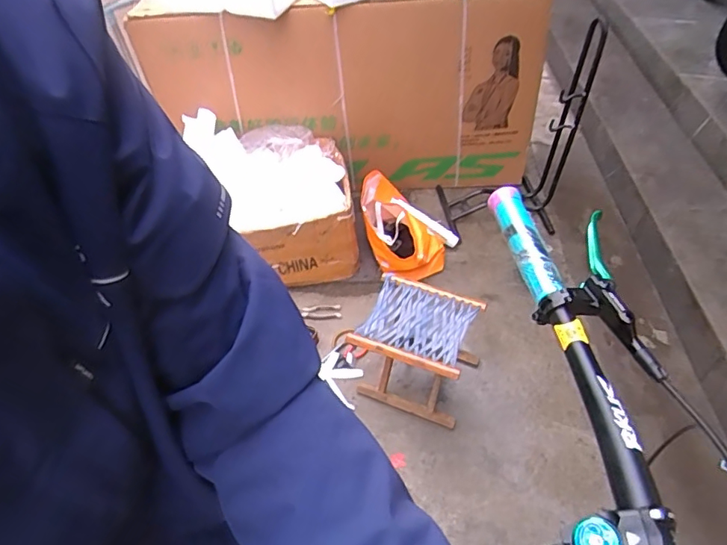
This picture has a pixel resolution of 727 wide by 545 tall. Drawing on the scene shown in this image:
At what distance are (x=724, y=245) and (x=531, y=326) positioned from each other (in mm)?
602

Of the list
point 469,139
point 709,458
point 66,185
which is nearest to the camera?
point 66,185

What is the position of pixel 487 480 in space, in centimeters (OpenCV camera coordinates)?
(31.5, 52.7, 129.7)

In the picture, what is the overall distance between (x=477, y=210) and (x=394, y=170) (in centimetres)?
34.9

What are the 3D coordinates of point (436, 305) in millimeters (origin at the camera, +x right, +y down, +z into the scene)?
(197, 89, 1371)

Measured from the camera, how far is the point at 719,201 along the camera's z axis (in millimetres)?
1610

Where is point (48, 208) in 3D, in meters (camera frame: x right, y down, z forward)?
(-0.133, -0.027, 0.219)

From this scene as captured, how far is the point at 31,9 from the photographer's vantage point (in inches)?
8.14

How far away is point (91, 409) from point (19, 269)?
84 mm

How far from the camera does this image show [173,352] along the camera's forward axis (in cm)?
28.9

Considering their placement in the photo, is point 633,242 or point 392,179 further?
point 392,179

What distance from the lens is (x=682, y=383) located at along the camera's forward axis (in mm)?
1421

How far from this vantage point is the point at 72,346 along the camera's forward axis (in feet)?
0.782

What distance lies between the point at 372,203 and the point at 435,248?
27.4 centimetres

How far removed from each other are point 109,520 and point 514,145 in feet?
6.069

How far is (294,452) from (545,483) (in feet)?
3.877

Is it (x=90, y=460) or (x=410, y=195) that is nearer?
(x=90, y=460)

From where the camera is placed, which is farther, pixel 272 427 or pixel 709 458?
pixel 709 458

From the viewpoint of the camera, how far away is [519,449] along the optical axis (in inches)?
53.20

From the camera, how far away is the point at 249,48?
1766mm

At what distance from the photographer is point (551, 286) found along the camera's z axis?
1.527 feet

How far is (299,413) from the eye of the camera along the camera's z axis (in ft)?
1.071

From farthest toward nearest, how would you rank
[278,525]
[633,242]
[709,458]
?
1. [633,242]
2. [709,458]
3. [278,525]
